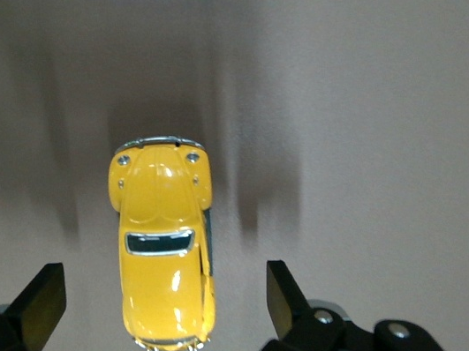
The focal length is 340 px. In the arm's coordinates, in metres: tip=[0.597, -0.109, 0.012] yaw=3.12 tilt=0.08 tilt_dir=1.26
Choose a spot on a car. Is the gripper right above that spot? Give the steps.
Car: at (163, 237)
Where the gripper would land: (166, 265)
Error right in the picture ≈ 0.001 m
Error up in the picture ≈ 0.025 m
Picture right, in the arm's axes = (cos(yaw), sin(yaw)) = (cos(3.12), sin(3.12)) = (-1.000, 0.022)
Picture up, in the arm's axes = (-sin(yaw), cos(yaw)) = (-0.022, -1.000)
Move = error right × picture right + error up × picture up = 0.001 × (-1.000, 0.022) + 0.025 × (-0.022, -1.000) = (-0.002, -0.025) m
Target = tip + move = (0.597, -0.109) + (-0.002, -0.025) = (0.595, -0.134) m
Distance to move = √((-0.002)² + (-0.025)²) = 0.025 m
Lined up (within 0.02 m)? 0.025 ≥ 0.02, so no
